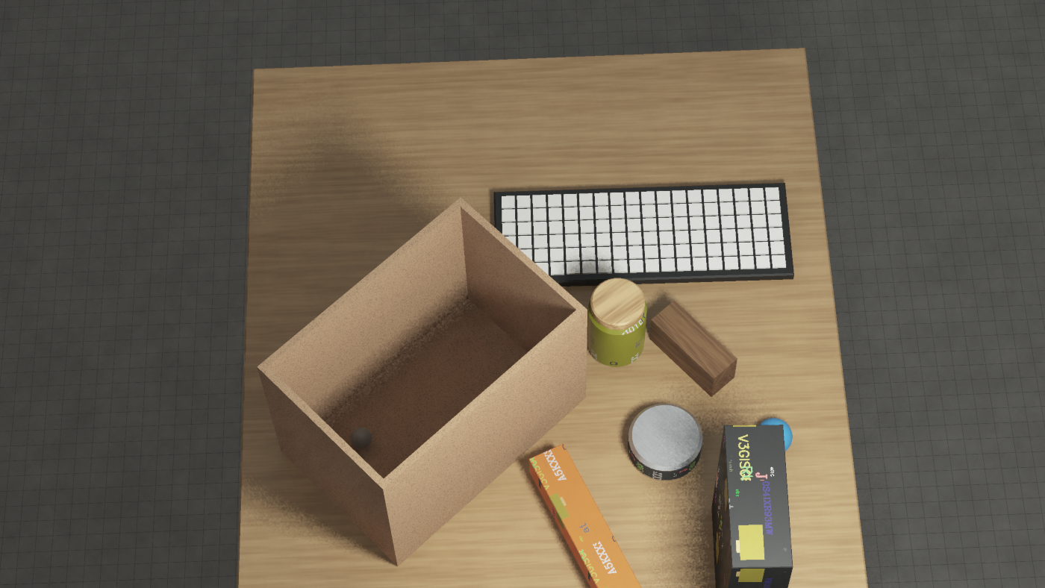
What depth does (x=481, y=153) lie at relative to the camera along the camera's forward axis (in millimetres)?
2694

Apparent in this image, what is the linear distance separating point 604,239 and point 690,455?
1.015 ft

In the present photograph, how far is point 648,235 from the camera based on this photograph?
102.91 inches

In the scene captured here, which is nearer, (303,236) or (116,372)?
(303,236)

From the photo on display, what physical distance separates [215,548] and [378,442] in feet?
3.286

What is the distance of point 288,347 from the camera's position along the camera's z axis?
2322 millimetres

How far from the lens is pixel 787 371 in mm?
2542

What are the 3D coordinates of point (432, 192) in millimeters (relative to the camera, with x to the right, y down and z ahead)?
(-111, -125, 2668)

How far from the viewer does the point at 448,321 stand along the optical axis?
257.8 centimetres

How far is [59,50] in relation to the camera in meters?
3.888

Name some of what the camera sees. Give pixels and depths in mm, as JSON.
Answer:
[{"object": "block", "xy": [693, 348], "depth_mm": 2504}, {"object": "keyboard", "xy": [652, 233], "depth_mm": 2615}]

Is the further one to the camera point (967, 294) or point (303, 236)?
point (967, 294)

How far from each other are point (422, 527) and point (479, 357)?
0.244 meters

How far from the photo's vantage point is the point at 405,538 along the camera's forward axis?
2392 millimetres

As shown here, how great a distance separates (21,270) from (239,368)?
428 mm

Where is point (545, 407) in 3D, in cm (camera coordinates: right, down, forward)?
(2.6, 12.9, 244.8)

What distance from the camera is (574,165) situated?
8.803 ft

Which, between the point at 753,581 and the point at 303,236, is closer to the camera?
the point at 753,581
